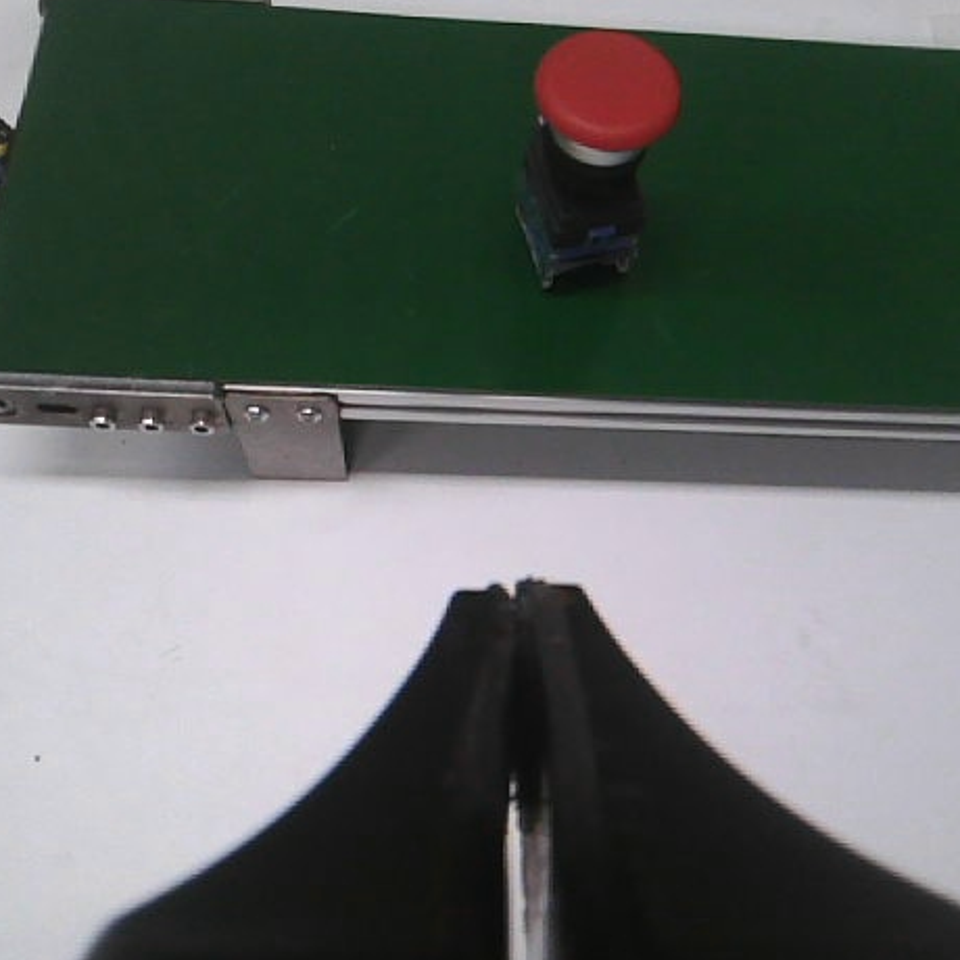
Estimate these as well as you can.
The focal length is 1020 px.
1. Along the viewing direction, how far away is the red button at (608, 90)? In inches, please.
Roughly 10.7 in
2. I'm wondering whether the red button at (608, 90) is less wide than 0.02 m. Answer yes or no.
No
